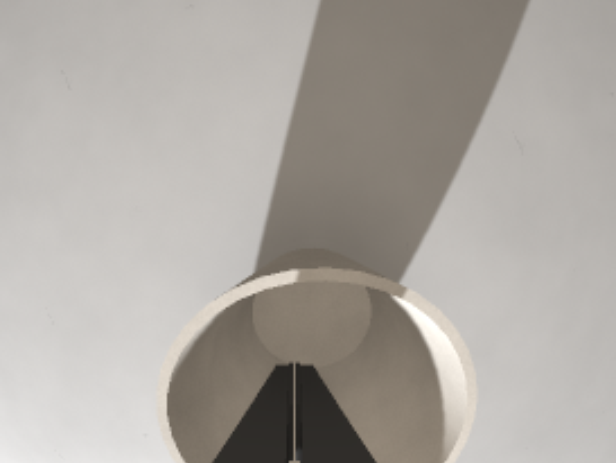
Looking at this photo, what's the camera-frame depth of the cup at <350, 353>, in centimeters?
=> 19 cm
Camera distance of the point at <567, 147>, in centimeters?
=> 18 cm
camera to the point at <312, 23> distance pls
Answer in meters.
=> 0.17 m
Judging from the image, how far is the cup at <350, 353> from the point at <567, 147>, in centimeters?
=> 15 cm
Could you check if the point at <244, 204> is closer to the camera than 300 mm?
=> yes
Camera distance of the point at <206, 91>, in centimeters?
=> 18 cm
